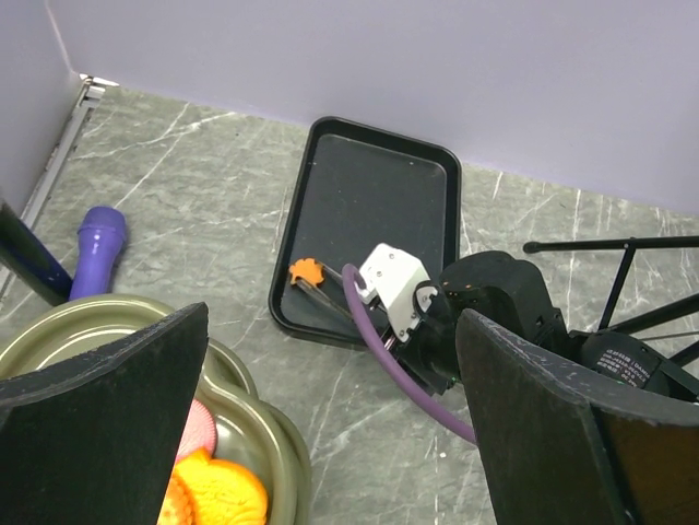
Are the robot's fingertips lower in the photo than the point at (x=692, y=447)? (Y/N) N
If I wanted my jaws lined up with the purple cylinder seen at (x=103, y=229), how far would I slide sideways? Left 275mm
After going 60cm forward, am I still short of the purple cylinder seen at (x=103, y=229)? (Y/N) N
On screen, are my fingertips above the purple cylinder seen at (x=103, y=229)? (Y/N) N
